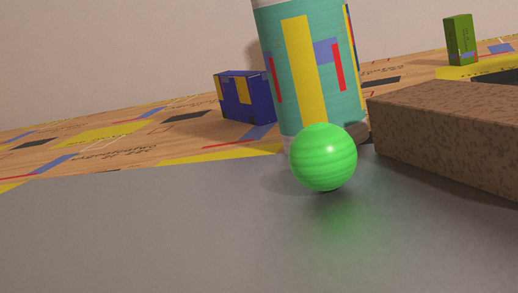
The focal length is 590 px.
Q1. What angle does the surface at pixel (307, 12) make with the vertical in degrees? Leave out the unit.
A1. 0

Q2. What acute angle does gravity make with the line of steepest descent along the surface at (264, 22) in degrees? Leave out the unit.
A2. 0

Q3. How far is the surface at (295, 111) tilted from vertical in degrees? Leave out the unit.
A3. 0

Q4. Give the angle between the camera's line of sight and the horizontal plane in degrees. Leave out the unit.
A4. 13

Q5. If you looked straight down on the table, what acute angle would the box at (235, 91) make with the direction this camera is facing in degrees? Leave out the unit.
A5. 21

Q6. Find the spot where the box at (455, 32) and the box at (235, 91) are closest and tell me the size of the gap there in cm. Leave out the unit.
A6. 20.9

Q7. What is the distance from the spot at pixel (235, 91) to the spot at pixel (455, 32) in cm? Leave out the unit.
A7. 23.5

